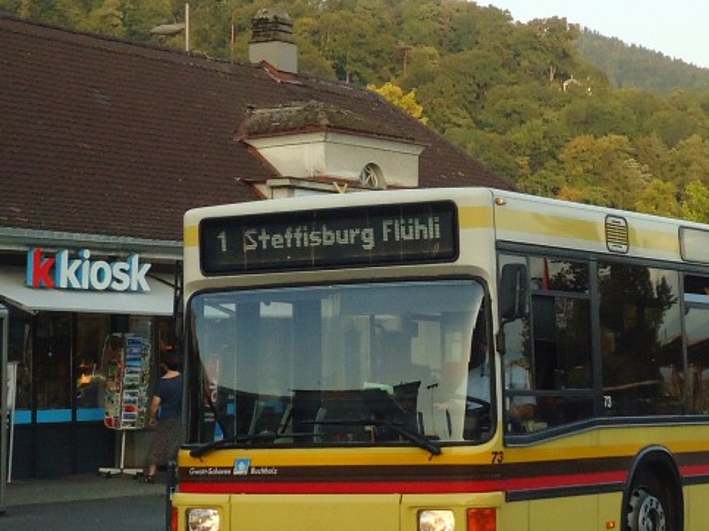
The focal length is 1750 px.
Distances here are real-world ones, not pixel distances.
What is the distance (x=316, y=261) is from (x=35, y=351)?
47.3 ft

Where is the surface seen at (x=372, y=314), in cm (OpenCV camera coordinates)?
(13, 35, 1239)

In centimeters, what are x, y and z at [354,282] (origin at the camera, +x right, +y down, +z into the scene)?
(0, 12, 1251)

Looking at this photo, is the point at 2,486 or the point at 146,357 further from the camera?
the point at 146,357

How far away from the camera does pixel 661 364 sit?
14206mm

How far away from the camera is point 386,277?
12416mm

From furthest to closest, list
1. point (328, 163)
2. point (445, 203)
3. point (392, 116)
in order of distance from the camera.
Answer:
point (392, 116) > point (328, 163) > point (445, 203)

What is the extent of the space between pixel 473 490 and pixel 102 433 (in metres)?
16.1

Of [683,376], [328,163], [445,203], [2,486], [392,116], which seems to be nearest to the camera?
[445,203]

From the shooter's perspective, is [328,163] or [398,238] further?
[328,163]

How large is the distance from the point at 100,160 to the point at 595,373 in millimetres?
16945

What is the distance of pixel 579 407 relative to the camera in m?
13.0

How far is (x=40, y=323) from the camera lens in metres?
26.4

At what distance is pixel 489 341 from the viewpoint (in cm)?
1213

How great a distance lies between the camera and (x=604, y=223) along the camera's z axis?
13.7 m

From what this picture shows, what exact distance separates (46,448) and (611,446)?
14644 mm

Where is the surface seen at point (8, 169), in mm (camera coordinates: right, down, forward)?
(-5188, -1448, 26797)

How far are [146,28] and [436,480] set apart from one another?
69.9 m

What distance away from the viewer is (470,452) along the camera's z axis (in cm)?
1195

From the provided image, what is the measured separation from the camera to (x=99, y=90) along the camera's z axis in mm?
31836

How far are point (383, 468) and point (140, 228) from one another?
15.5m

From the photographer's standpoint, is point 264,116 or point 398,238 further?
point 264,116

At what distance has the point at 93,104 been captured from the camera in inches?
1224
